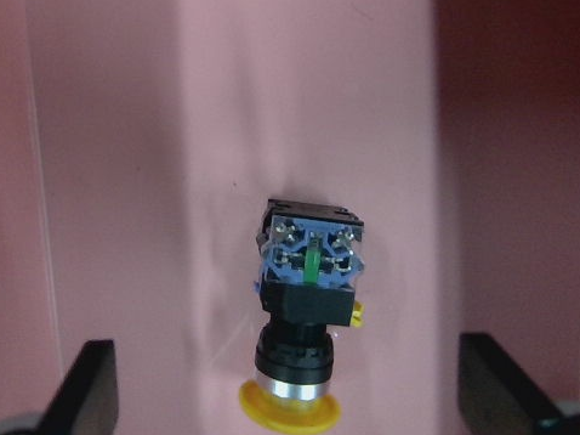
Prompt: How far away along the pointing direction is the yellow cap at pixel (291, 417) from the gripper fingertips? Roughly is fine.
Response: 4 cm.

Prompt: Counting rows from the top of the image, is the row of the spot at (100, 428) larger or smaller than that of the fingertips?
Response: Larger.

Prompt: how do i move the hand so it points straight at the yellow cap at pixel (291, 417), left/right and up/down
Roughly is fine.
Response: Right 1 cm, down 4 cm.

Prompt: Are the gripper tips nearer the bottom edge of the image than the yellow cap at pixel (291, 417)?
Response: No.

